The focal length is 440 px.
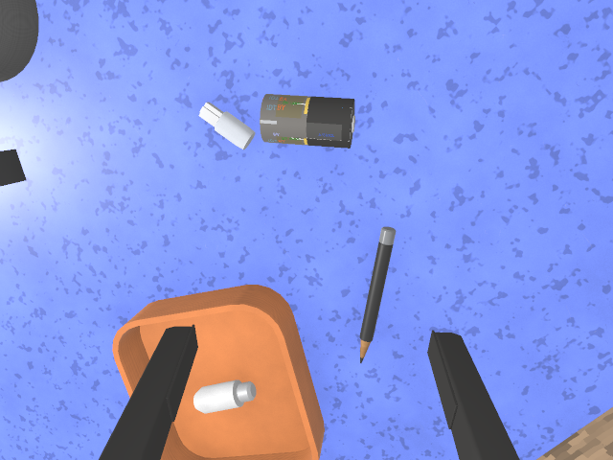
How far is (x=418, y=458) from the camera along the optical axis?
15.24 inches

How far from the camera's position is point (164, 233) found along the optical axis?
1.199 ft

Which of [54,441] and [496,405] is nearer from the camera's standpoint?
[496,405]

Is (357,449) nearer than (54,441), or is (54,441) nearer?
(357,449)

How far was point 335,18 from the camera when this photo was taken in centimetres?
29.6

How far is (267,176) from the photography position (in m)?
0.34

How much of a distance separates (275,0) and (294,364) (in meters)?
0.27

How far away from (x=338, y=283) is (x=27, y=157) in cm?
28.0

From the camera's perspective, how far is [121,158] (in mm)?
352

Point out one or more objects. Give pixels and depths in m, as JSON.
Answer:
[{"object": "battery", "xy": [307, 120], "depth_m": 0.286}, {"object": "plug", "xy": [227, 126], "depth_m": 0.317}, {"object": "pen", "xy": [376, 288], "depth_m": 0.336}, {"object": "tray", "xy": [230, 360], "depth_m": 0.387}]

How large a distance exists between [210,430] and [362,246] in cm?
23.5

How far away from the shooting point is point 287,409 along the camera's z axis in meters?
0.39

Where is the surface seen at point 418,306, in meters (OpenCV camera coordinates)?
(0.088, 0.060, 0.346)

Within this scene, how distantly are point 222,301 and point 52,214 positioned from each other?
0.569 feet

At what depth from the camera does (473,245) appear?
0.32 m

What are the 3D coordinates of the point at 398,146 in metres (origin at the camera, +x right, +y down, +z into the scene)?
(0.066, -0.060, 0.313)

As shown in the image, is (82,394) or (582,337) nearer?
(582,337)

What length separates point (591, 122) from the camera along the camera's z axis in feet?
0.94
